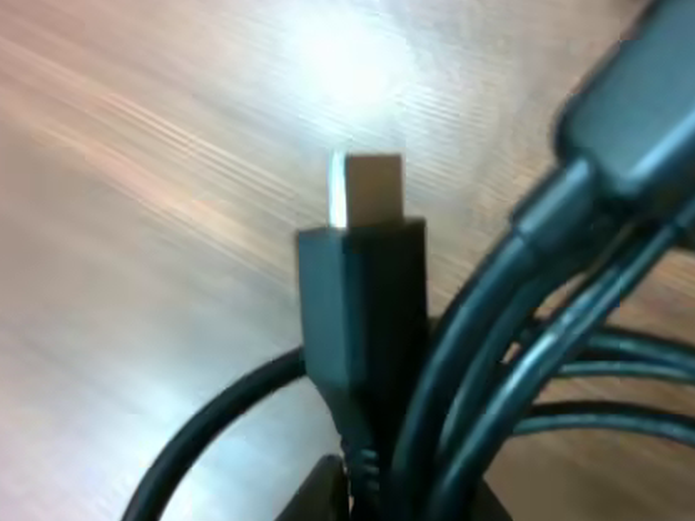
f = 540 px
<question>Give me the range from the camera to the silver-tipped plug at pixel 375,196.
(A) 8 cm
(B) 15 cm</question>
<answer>(A)</answer>
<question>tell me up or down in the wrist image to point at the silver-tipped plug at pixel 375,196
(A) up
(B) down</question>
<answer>(A)</answer>
